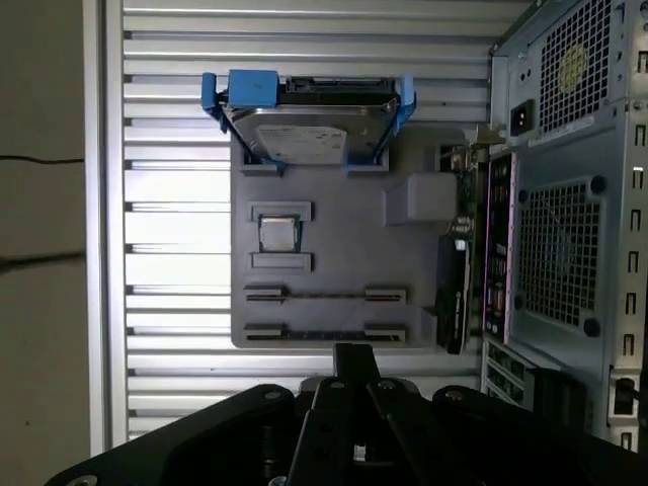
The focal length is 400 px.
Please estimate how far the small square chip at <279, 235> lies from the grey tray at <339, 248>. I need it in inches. 2.2in
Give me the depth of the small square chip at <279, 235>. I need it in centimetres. Around 36.1cm.
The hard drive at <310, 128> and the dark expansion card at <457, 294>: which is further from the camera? My answer is the dark expansion card.
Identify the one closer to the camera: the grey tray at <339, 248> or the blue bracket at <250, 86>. Going with the blue bracket.
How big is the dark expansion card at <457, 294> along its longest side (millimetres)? 94mm end to end.
